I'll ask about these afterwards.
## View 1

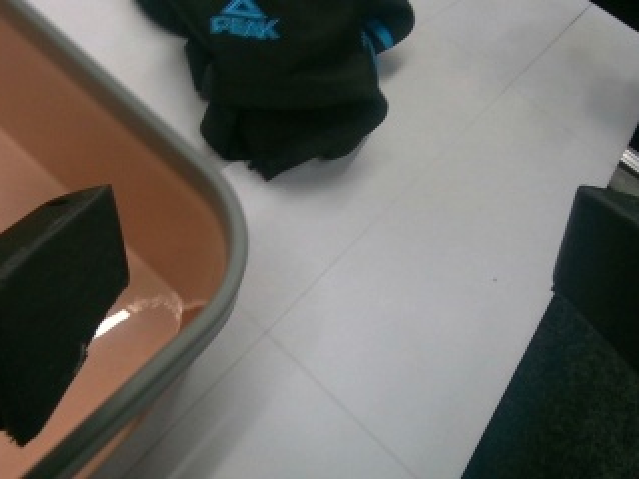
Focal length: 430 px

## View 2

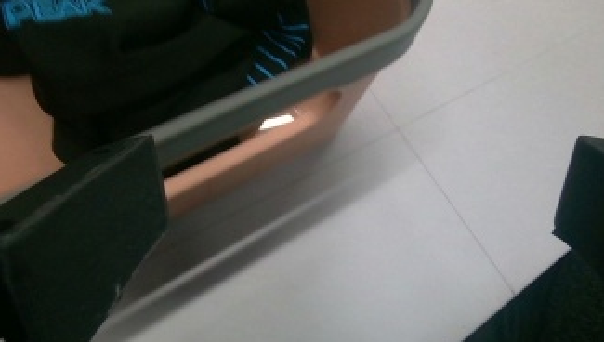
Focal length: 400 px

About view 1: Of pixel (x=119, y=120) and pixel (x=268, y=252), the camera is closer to pixel (x=119, y=120).
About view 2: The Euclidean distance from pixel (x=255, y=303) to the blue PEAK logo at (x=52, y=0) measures 14.2cm.
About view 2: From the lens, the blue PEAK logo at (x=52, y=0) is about 15.7cm away.
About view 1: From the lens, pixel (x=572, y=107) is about 37.8cm away.
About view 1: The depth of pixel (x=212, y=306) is 10.5cm.
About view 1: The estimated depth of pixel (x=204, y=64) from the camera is 23.5cm.
